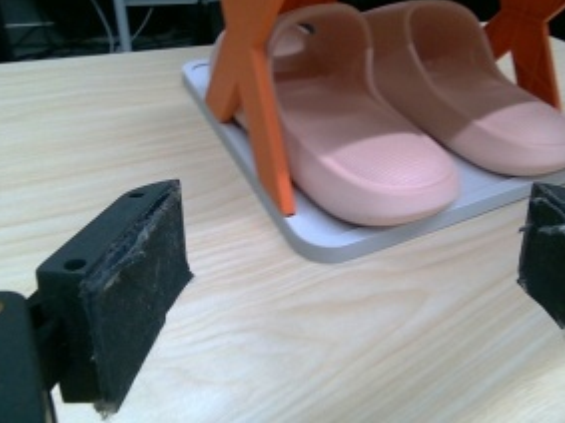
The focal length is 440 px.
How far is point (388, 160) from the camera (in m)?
0.234
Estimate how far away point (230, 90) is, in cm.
27.1
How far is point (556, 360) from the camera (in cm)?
19.2
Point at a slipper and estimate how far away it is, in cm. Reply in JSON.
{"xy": [442, 82], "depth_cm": 33.3}
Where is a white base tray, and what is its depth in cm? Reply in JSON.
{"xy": [324, 238], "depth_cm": 22.5}
